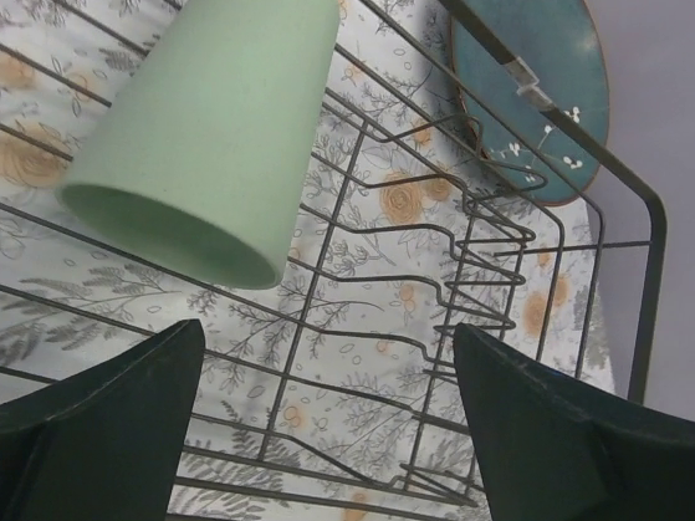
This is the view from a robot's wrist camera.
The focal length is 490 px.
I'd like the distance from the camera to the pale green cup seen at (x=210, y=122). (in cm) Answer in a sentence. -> The image puts the pale green cup seen at (x=210, y=122) at a depth of 15.8 cm.
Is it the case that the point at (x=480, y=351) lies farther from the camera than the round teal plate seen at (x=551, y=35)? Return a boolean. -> False
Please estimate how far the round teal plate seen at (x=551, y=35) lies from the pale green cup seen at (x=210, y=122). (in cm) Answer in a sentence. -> The straight-line distance between the round teal plate seen at (x=551, y=35) and the pale green cup seen at (x=210, y=122) is 39.3 cm.
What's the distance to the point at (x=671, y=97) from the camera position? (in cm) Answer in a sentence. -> The point at (x=671, y=97) sits 46.1 cm from the camera.
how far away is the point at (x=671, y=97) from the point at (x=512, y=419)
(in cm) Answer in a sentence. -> Taking depth into account, the point at (x=512, y=419) and the point at (x=671, y=97) are 48.4 cm apart.
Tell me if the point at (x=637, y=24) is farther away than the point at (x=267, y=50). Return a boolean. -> True
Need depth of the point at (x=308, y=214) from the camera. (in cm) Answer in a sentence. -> In this image, the depth of the point at (x=308, y=214) is roughly 30.0 cm.
